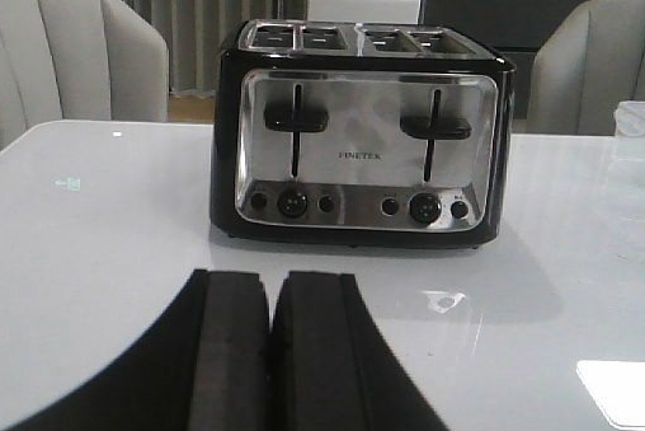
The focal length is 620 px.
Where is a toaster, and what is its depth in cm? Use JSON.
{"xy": [362, 134], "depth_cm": 53.0}
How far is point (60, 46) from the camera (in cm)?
155.3
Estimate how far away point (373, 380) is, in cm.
8.5
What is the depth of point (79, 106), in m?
1.63
